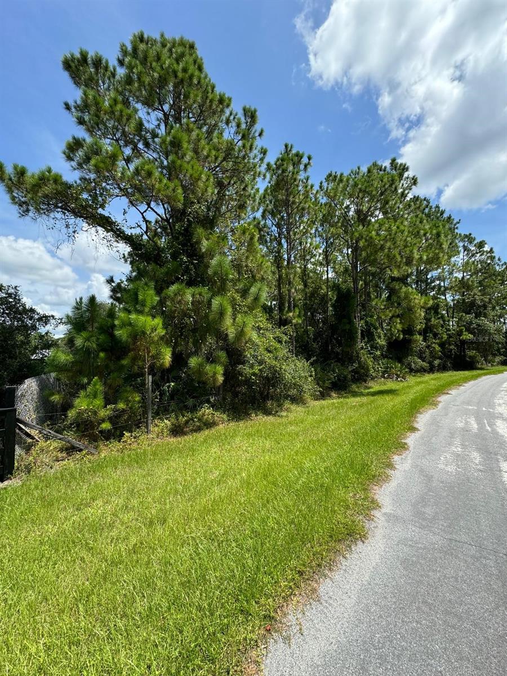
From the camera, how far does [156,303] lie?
6.77m

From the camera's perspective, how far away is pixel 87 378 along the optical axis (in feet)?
19.8

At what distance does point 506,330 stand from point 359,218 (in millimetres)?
32609

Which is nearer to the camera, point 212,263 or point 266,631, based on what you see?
point 266,631

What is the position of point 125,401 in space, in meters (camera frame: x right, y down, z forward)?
(-2.87, 1.44, 6.25)

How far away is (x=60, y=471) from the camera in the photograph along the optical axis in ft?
14.5

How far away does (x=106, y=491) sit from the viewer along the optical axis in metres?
3.59

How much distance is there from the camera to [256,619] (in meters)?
1.72

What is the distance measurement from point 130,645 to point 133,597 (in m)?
0.36

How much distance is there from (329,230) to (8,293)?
15766mm

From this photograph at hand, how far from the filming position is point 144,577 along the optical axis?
204 cm

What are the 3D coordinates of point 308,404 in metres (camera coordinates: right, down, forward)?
(2.03, 2.47, 10.27)

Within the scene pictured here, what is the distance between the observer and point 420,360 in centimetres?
2155

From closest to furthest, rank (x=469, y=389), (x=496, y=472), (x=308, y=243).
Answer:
(x=496, y=472) → (x=469, y=389) → (x=308, y=243)

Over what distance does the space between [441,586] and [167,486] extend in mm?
2984

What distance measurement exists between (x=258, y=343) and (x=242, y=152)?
610 cm

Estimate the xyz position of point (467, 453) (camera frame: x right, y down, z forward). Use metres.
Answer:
(3.63, 1.96, 4.71)

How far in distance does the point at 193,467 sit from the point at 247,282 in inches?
220

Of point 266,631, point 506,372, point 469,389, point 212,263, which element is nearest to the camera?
point 266,631

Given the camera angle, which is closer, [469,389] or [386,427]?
[386,427]

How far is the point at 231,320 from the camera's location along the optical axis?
23.5ft

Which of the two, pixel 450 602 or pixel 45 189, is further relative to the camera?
pixel 45 189

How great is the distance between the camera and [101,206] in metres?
7.37
